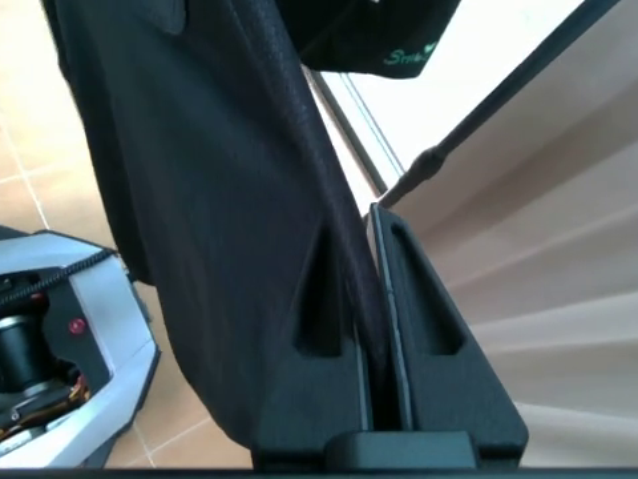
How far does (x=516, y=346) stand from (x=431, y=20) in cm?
69.5

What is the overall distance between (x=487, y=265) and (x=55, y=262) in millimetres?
941

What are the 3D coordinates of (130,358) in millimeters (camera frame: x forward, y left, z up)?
(918, 403, -254)

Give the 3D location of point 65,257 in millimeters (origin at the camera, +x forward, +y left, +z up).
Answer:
(950, 561, -40)

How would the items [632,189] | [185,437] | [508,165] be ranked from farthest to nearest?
[185,437]
[508,165]
[632,189]

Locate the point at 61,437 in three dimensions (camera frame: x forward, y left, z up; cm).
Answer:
(81.7, 49.2, -37.8)

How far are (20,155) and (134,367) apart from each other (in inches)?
28.20

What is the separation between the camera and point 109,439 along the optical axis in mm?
867

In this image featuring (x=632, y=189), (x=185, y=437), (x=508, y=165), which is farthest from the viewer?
(x=185, y=437)

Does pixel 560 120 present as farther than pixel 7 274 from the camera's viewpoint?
No

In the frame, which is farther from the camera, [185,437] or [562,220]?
[185,437]

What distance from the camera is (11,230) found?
935 mm

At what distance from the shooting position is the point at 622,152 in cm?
57.6

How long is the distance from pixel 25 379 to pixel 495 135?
106.0 centimetres

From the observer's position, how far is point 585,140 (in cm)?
62.8

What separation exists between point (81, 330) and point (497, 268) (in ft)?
2.963

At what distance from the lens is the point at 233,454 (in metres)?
1.124

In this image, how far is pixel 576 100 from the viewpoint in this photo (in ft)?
2.066

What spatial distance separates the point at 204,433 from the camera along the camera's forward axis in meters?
1.121

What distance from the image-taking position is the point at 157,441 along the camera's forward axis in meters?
1.083

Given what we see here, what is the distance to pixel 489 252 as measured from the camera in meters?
0.905

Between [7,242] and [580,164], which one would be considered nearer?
[580,164]

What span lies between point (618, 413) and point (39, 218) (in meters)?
1.391
